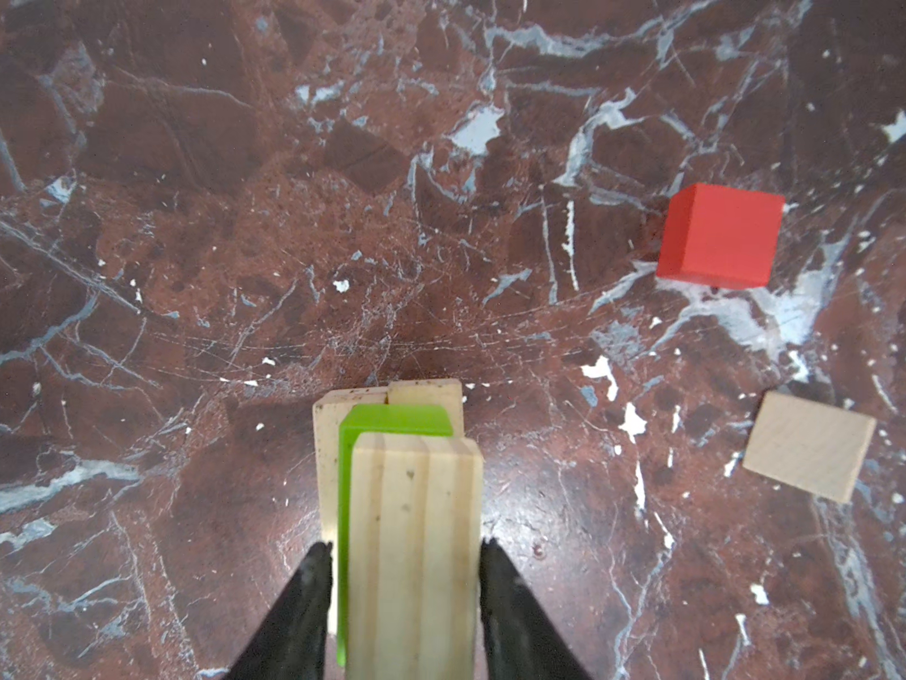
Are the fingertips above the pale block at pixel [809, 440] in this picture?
No.
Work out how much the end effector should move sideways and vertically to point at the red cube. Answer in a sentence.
In the plane perpendicular to the gripper's axis, the tool must move to align with the red cube by 11.4 centimeters right and 6.3 centimeters up.
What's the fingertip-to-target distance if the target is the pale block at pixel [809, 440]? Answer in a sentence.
From the end effector fingertips to the pale block at pixel [809, 440] it is 15.7 centimeters.
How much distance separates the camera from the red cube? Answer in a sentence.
Relative to the camera, the red cube sits at a depth of 13.3 centimeters.
